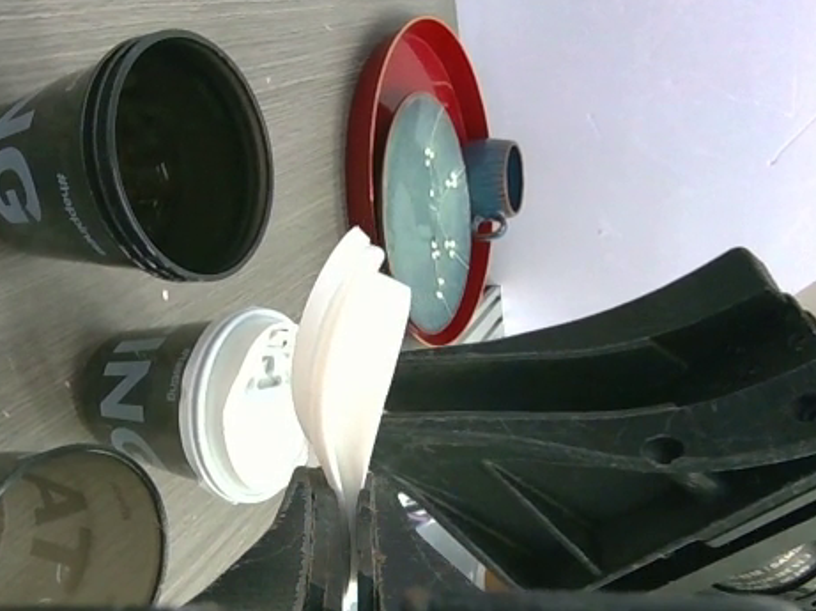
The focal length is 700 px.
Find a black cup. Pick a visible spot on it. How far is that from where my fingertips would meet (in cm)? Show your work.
Where the fingertips would meet: at (345, 477), depth ≈ 14.9 cm
Black cup: at (137, 162), depth ≈ 31.2 cm
Forward = object depth - fingertip depth = 31.2 - 14.9 = 16.3 cm
Right of the fingertips ≈ -9.8 cm
Down from the fingertips ≈ -12.2 cm
Distance = √(forward² + right² + down²) = √(16.3² + (-9.8)² + (-12.2)²) = 22.6 cm
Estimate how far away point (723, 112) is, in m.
0.696
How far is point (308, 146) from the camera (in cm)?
50.5
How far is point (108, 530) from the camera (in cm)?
27.8
